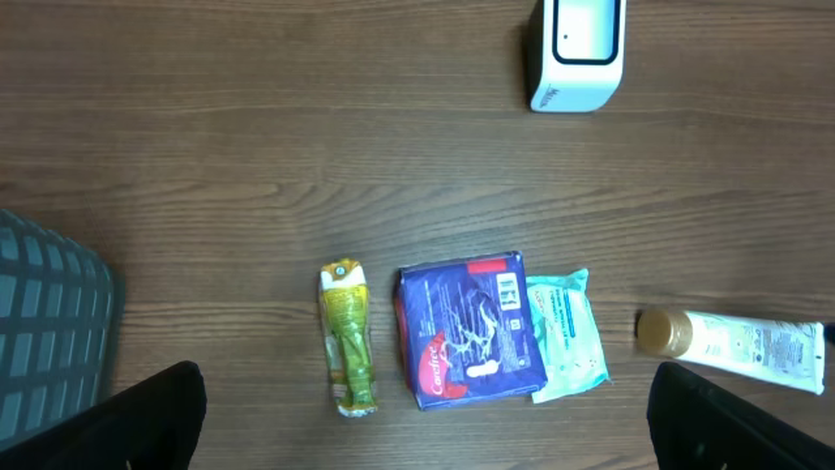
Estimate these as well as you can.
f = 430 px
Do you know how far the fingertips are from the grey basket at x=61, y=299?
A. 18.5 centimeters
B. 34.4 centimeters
B. 34.4 centimeters
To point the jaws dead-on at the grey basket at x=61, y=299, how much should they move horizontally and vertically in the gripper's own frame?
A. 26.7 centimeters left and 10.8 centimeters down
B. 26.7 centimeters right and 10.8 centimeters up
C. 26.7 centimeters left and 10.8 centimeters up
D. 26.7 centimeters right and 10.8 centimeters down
A. 26.7 centimeters left and 10.8 centimeters down
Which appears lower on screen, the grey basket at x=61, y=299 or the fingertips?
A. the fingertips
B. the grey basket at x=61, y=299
A. the fingertips
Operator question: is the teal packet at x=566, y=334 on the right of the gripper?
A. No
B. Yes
B. Yes
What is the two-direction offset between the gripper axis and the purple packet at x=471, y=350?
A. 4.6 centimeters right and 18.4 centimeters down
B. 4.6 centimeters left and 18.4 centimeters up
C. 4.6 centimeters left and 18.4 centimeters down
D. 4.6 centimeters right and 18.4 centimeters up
A. 4.6 centimeters right and 18.4 centimeters down
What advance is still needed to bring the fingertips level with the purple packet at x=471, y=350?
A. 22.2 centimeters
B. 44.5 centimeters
A. 22.2 centimeters
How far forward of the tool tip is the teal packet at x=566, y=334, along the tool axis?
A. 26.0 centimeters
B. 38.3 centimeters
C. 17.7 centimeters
A. 26.0 centimeters
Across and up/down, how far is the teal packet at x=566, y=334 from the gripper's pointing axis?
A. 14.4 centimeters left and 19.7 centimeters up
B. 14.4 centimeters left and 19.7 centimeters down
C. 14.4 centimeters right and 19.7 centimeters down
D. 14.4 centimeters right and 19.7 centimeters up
C. 14.4 centimeters right and 19.7 centimeters down
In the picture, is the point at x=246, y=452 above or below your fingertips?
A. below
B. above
A. below
